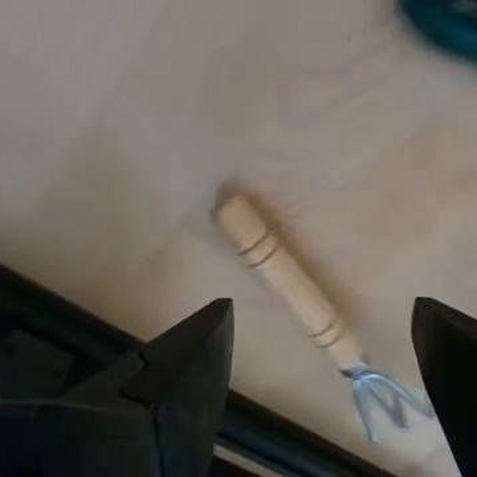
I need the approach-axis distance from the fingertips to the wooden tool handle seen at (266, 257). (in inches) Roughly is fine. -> The wooden tool handle seen at (266, 257): 3 in.
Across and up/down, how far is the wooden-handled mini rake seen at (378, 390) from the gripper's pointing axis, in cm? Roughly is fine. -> Aligning the claw with the wooden-handled mini rake seen at (378, 390) in gripper coordinates takes 5 cm to the right and 11 cm down.
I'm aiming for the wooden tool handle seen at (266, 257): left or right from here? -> Left, as far as I can tell.
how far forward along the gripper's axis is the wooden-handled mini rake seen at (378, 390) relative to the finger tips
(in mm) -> Approx. 101 mm.
